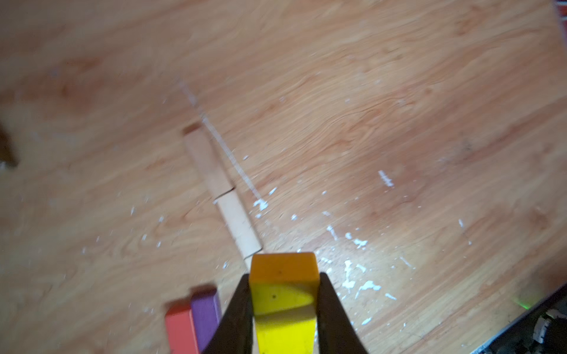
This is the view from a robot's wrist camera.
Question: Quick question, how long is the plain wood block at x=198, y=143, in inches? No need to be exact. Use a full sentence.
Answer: From one end to the other, the plain wood block at x=198, y=143 is roughly 3in.

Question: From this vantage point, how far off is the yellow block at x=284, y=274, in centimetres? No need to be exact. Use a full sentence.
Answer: The estimated depth of the yellow block at x=284, y=274 from the camera is 8cm.

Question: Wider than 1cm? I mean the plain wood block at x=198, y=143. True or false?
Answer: True

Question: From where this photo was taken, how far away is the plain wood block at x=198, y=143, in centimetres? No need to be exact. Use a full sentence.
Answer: Along the camera's viewing axis, the plain wood block at x=198, y=143 is 24cm out.

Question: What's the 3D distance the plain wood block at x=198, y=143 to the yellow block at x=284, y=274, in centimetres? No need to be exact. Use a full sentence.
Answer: The Euclidean distance from the plain wood block at x=198, y=143 to the yellow block at x=284, y=274 measures 20cm.

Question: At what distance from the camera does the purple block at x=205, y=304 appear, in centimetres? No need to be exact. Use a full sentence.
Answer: The camera is separated from the purple block at x=205, y=304 by 23cm.

